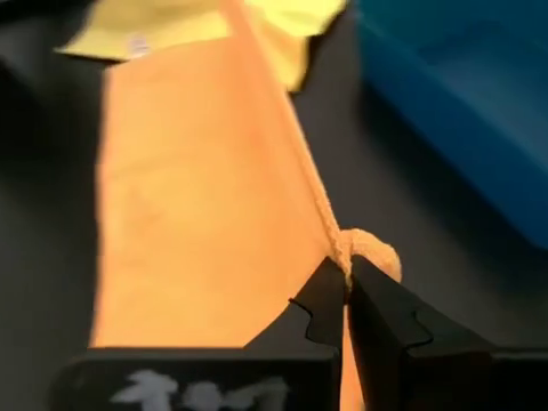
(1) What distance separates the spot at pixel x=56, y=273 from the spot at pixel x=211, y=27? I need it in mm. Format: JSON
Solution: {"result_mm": 291}
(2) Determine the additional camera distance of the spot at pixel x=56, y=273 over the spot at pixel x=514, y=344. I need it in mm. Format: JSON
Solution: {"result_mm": 79}
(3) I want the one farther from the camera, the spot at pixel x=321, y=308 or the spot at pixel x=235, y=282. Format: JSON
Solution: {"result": "spot at pixel x=235, y=282"}
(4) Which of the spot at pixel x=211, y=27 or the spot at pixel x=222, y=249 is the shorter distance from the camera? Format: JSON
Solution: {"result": "spot at pixel x=222, y=249"}
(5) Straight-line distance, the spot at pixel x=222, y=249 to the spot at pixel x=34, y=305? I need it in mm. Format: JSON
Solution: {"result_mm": 135}
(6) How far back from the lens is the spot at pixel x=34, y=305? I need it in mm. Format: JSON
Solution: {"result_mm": 271}
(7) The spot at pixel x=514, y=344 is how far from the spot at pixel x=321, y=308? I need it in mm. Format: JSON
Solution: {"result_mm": 199}
